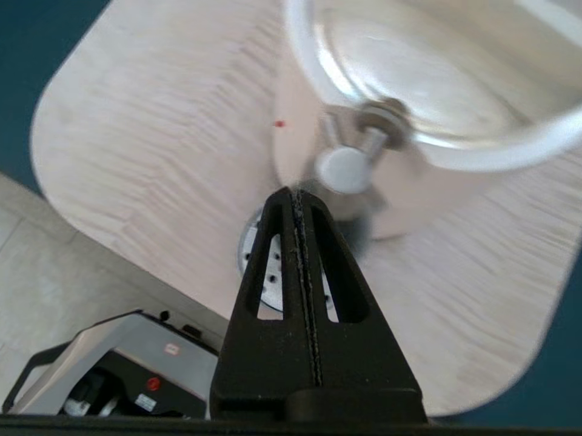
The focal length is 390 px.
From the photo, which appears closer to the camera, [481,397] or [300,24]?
[300,24]

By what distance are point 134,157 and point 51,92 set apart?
14.1 cm

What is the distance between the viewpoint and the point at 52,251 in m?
1.135

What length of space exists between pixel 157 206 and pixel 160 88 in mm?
154

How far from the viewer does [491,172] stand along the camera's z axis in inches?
9.35

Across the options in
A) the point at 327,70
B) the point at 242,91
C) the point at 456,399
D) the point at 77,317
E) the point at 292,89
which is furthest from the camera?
the point at 77,317

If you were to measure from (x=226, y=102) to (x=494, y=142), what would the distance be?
332 mm

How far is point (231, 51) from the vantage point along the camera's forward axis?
49.6cm

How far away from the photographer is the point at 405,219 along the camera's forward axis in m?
0.347

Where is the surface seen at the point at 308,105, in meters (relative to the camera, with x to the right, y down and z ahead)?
(0.010, -0.072, 0.252)

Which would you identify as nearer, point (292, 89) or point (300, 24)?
point (300, 24)

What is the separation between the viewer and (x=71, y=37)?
2.631ft

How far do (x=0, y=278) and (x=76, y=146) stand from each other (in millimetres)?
947

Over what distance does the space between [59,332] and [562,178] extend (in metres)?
1.229

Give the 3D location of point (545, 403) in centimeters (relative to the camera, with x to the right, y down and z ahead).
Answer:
(45.2, 33.2, 73.4)

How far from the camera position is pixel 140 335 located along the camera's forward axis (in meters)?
0.888

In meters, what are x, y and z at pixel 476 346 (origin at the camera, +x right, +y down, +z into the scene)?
(0.199, 0.139, 0.439)

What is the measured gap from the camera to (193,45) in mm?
494

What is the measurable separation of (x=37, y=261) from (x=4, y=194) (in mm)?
254

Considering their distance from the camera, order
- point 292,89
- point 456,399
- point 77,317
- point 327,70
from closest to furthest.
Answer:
1. point 327,70
2. point 292,89
3. point 456,399
4. point 77,317

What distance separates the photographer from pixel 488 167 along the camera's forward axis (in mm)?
231

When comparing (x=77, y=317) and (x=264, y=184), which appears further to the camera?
(x=77, y=317)

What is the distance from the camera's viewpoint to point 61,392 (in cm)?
85.6
